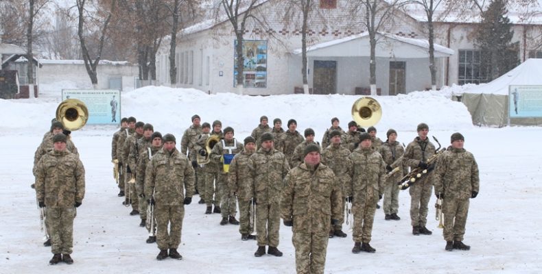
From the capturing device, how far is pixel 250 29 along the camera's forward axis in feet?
153

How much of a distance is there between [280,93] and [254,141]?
3526 cm

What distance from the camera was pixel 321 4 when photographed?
47.9 m

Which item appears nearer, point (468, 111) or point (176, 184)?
point (176, 184)

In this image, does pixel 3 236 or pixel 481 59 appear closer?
pixel 3 236

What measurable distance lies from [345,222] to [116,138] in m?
5.70

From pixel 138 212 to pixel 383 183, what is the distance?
17.4 feet

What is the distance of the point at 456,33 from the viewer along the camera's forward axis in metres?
50.7

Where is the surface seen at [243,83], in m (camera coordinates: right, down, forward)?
(-1.61, -3.15, 46.72)

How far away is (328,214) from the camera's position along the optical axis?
931cm

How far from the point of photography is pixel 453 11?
2030 inches

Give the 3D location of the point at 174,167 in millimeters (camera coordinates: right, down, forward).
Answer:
(-1387, 439, 11352)

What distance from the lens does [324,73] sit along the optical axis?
48.7 meters

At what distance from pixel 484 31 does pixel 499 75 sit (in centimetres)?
294

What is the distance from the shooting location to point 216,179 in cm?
1500

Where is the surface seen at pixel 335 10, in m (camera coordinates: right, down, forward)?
(3.93, -7.76, 48.38)

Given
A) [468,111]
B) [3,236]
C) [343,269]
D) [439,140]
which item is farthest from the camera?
[468,111]

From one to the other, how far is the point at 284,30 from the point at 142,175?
3571 cm

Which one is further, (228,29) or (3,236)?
(228,29)

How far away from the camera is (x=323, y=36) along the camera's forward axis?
4838cm

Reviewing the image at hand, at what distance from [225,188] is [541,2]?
60.5m

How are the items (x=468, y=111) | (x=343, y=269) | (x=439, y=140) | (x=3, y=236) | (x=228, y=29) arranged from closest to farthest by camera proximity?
1. (x=343, y=269)
2. (x=3, y=236)
3. (x=439, y=140)
4. (x=468, y=111)
5. (x=228, y=29)

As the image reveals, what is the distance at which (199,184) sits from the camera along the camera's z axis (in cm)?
1691
